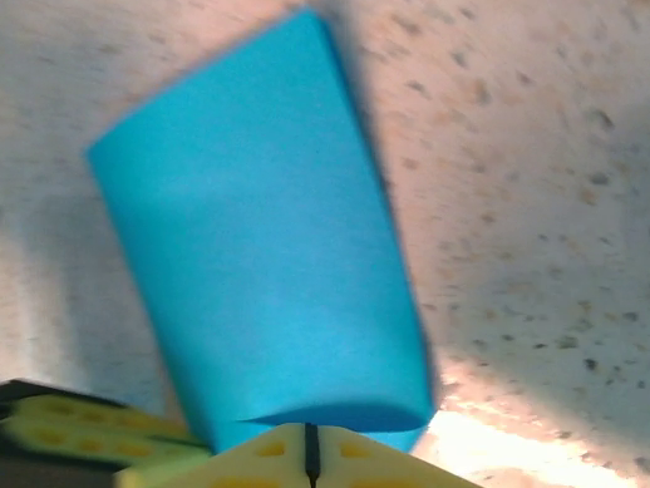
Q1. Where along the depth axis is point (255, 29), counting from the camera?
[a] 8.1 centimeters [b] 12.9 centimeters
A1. b

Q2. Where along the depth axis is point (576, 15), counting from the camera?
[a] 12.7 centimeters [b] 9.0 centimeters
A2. b

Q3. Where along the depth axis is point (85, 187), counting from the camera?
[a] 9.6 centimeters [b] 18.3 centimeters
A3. b

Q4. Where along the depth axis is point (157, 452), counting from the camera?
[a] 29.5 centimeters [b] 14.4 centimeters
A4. b

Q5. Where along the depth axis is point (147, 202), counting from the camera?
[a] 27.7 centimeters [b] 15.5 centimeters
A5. b

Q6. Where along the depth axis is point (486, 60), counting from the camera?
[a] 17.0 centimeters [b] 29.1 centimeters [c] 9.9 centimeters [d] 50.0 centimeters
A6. c

